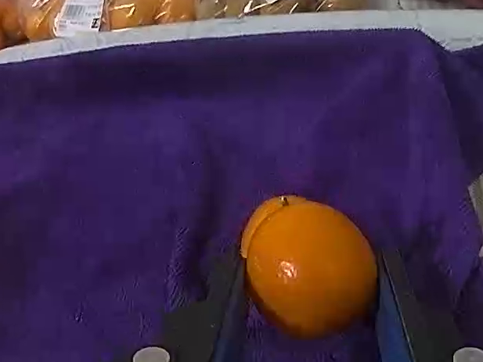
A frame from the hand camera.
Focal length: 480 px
What distance separates the smooth round orange located at (x=308, y=258) from the camera? No need to be exact.
about 4 inches
Quick one: is the smooth round orange located at (x=308, y=258) under 2 inches wide? (yes/no)
yes
What's the camera's distance to the towel located at (x=90, y=184)? No need to be exact.
about 9 inches
The smooth round orange located at (x=308, y=258) to the towel located at (x=90, y=184), how far? No need to be exact.
about 6 inches
